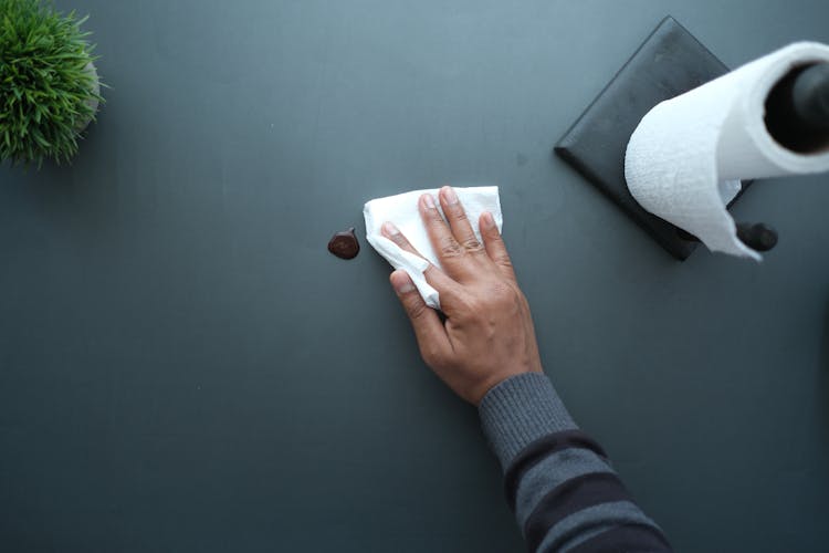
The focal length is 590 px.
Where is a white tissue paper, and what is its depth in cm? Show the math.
Position in the image: (417, 229)
Edges: (375, 249), (499, 198)
Size in the image = √((499 - 375)² + (249 - 198)²) = 134 px
Actual size ≈ 12.6 cm
Depth = focal length × actual size / size in the image = 590 × 12.6 / 134 = 55.5 cm
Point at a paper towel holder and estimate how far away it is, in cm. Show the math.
Position in the image: (622, 117)
Edges: (662, 20), (664, 248)
Size in the image = √((664 - 662)² + (248 - 20)²) = 228 px
Actual size ≈ 21.3 cm
Depth = focal length × actual size / size in the image = 590 × 21.3 / 228 = 55.1 cm
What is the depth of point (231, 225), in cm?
57.0
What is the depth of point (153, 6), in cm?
57.1
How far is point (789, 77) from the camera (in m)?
0.392
